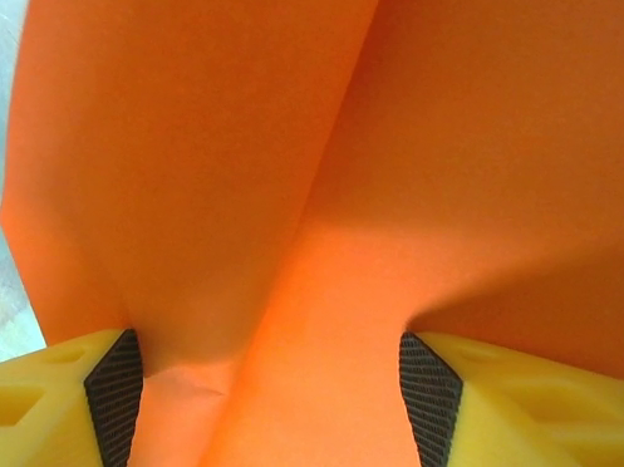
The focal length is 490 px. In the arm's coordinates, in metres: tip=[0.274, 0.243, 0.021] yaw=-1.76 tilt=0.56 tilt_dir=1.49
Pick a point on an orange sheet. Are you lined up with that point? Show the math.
Orange sheet: pixel (485, 197)
Going straight down, the gripper lands at: (291, 328)
Error right in the image ≈ 0.028 m
Error up in the image ≈ 0.038 m
Image right, in the arm's axes = (cos(yaw), sin(yaw)) = (cos(-1.76), sin(-1.76)) = (-0.188, -0.982)
Image up, in the arm's axes = (-sin(yaw), cos(yaw)) = (0.982, -0.188)
Move = error right * image right + error up * image up = 0.028 * (-0.188, -0.982) + 0.038 * (0.982, -0.188) = (0.032, -0.035) m
Goal = tip + move = (0.274, 0.243) + (0.032, -0.035) = (0.306, 0.208) m
Length of the move = sqrt(0.032^2 + (-0.035)^2) = 0.047 m
Lined up (within 0.02 m)? 0.047 >= 0.02, so no
